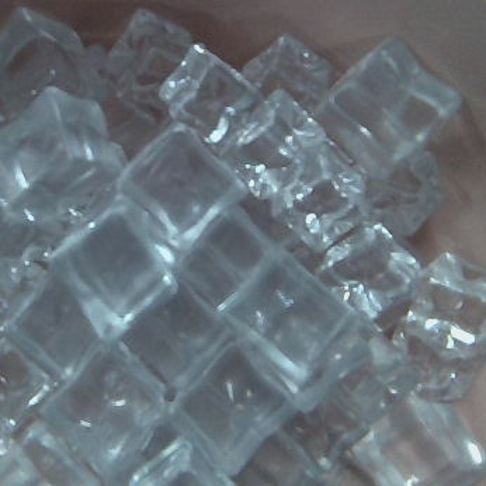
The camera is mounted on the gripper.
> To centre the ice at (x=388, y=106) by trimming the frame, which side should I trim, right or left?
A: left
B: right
A
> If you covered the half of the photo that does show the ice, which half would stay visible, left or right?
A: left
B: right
A
